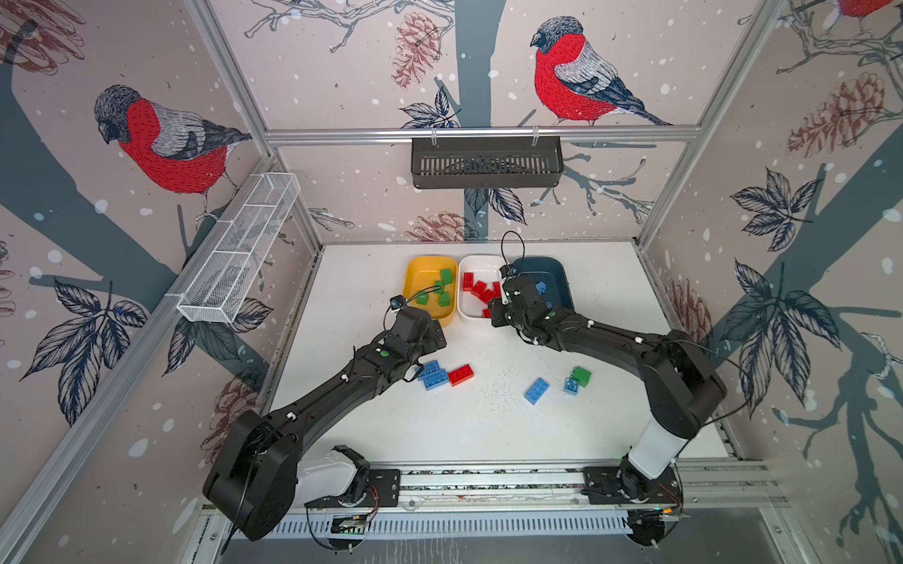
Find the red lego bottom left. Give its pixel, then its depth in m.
(464, 373), 0.908 m
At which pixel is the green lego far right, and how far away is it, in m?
(582, 376), 0.889 m
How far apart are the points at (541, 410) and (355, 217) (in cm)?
85.8
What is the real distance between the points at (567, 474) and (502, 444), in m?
0.16
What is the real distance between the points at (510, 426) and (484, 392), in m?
0.10
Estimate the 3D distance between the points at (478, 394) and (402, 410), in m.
0.20
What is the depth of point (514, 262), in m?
1.10
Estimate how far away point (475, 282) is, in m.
1.10
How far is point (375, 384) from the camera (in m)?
0.56
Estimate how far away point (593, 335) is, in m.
0.58
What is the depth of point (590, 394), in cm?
88.3
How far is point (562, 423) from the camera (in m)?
0.84
